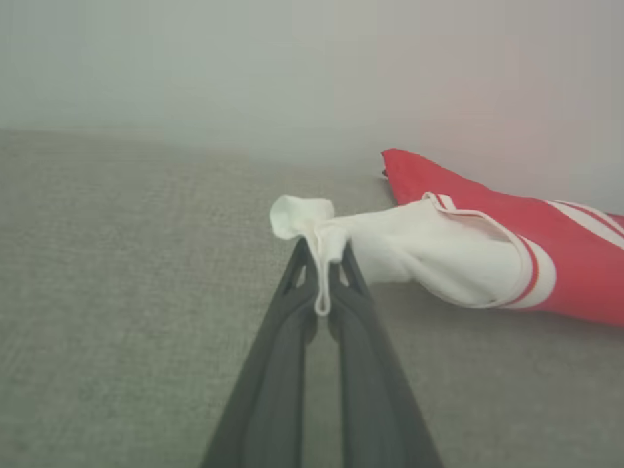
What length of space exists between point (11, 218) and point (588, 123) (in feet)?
1.83

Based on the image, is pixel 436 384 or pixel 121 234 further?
pixel 121 234

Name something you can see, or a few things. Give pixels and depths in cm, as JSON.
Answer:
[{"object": "counter", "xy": [75, 292], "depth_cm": 15.9}, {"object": "pale wall", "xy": [241, 59], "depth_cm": 36.3}]

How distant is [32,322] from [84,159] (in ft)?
0.48

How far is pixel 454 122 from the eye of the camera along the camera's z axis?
15.15 inches

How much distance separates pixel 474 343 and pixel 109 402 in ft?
0.55

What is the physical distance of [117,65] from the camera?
0.38m

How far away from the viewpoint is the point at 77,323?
14.8cm

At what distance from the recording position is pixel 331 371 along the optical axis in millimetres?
142

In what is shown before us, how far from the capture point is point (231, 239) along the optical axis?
0.658ft

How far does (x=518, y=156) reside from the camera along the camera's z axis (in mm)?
405

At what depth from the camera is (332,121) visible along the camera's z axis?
0.40 meters

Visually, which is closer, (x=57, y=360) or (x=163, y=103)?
(x=57, y=360)

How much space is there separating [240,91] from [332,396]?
1.177 ft

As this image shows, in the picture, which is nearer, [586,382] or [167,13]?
[586,382]

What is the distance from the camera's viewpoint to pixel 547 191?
435mm

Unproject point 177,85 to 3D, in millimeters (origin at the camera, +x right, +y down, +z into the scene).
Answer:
(-162, -178, 390)

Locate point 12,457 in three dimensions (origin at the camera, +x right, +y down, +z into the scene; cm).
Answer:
(-10.1, 7.6, 11.0)
